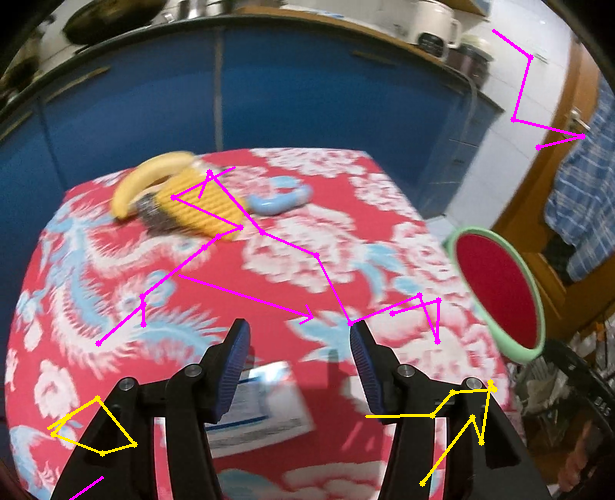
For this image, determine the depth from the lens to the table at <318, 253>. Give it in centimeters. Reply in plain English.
Measured from the camera, the table at <318, 253> is 22.9 cm away.

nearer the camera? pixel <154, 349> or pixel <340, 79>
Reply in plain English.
Measured from the camera, the closer of pixel <154, 349> and pixel <340, 79> is pixel <154, 349>.

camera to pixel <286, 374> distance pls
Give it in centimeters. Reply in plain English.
Along the camera's viewing axis, pixel <286, 374> is 13.6 cm out.

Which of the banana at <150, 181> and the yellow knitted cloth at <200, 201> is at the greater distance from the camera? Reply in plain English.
Between the banana at <150, 181> and the yellow knitted cloth at <200, 201>, the more distant from the lens is the banana.

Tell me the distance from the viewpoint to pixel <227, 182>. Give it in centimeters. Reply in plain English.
Pixel <227, 182> lies at roughly 28.7 cm from the camera.

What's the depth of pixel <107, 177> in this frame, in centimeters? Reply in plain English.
The photo places pixel <107, 177> at a depth of 28.4 cm.

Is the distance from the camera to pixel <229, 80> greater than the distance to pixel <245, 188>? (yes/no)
yes

